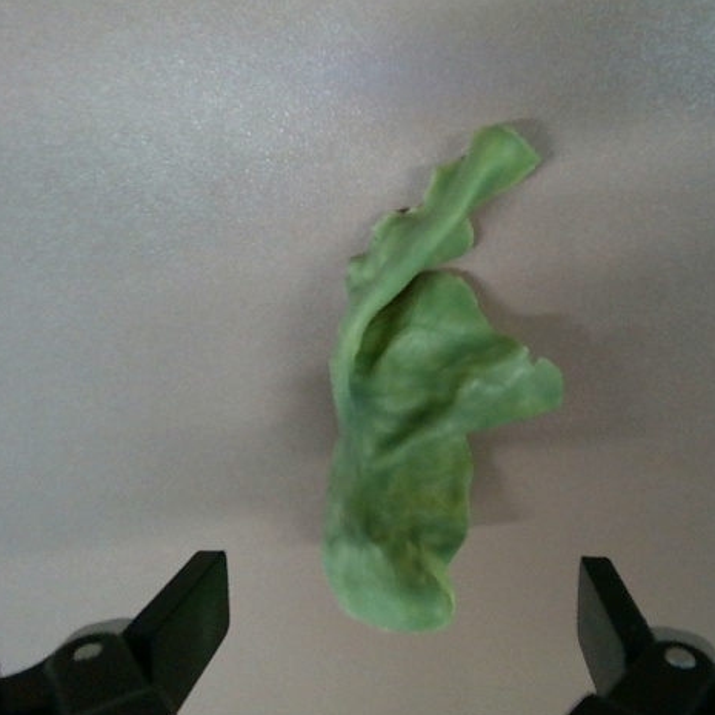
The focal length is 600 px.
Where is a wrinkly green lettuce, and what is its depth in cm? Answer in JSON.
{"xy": [425, 375], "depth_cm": 16.3}
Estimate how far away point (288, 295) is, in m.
0.18
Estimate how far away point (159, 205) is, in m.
0.17
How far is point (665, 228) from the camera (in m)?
0.17
